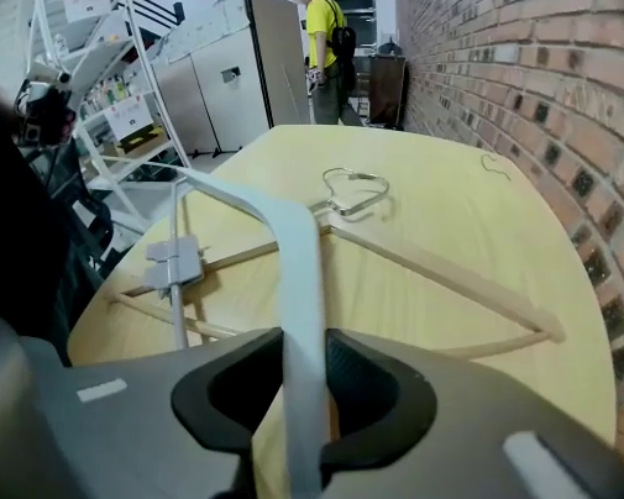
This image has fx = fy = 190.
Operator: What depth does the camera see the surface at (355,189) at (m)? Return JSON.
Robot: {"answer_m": 0.220}
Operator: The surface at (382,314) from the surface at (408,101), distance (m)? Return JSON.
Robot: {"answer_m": 2.515}
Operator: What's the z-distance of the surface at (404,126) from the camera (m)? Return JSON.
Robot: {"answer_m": 1.808}
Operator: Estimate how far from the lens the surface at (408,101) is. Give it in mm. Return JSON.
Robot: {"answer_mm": 1629}
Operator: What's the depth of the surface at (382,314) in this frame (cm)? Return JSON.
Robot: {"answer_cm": 12.8}
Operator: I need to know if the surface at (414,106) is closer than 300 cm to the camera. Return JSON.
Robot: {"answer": true}
